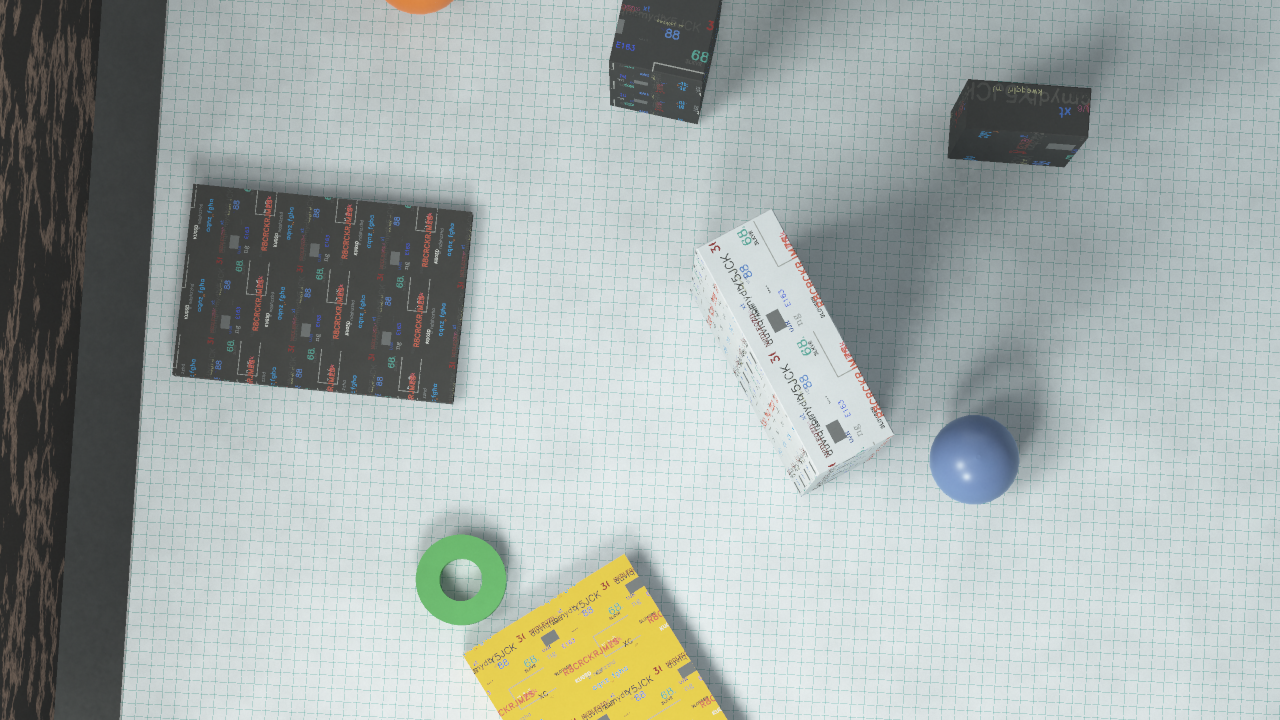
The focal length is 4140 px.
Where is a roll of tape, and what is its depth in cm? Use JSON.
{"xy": [436, 567], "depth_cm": 308.2}
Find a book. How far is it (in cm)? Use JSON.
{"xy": [323, 294], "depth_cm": 310.0}
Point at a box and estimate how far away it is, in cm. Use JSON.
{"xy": [1019, 123], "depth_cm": 296.4}
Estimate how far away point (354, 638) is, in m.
3.096
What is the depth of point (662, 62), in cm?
291.8
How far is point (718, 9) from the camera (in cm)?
292.2
